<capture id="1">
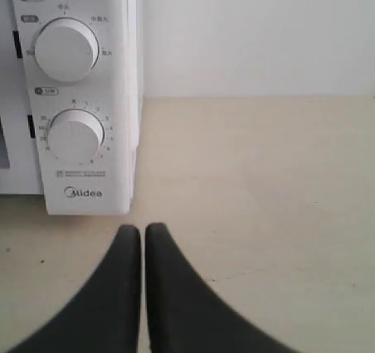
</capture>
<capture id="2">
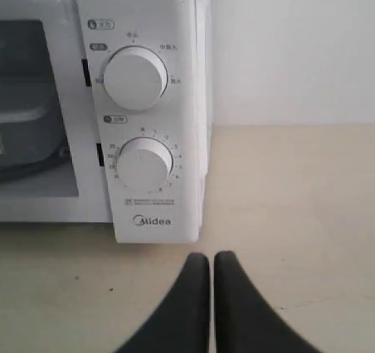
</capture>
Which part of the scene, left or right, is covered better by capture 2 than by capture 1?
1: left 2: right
1
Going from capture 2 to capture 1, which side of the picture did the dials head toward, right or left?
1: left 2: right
1
